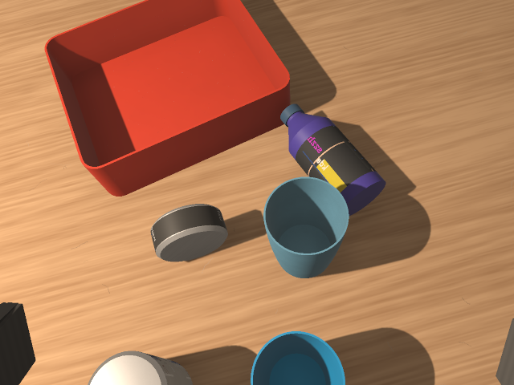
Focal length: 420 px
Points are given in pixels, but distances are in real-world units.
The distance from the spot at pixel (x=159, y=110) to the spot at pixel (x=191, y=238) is 0.247m.
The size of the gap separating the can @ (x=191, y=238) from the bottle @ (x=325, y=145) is 0.117m.
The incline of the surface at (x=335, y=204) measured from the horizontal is 88°.
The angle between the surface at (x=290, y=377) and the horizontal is 0°.
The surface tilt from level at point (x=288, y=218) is 85°.
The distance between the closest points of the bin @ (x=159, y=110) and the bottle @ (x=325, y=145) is 0.008m.
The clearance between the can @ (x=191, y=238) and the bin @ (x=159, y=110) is 0.089m.
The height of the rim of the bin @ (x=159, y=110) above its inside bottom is 0.075m.
